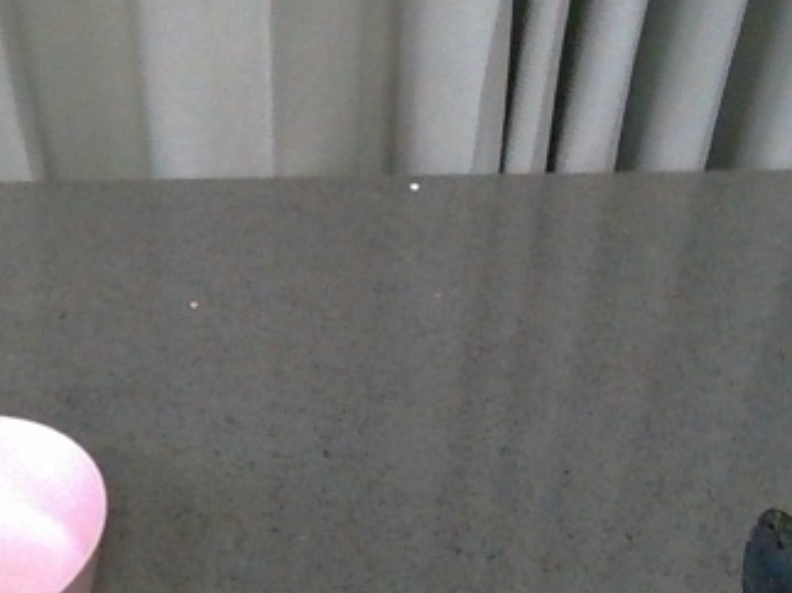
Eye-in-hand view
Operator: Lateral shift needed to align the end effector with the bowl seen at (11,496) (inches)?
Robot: Left: 4.6 in
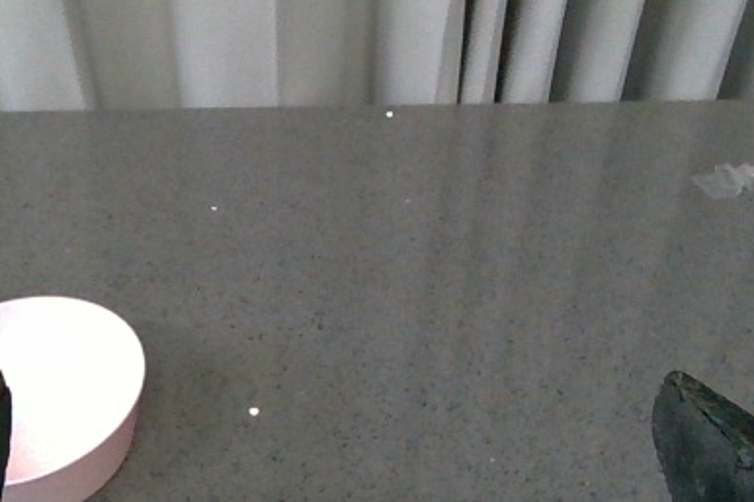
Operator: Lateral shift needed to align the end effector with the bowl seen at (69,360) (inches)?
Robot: Left: 4.6 in
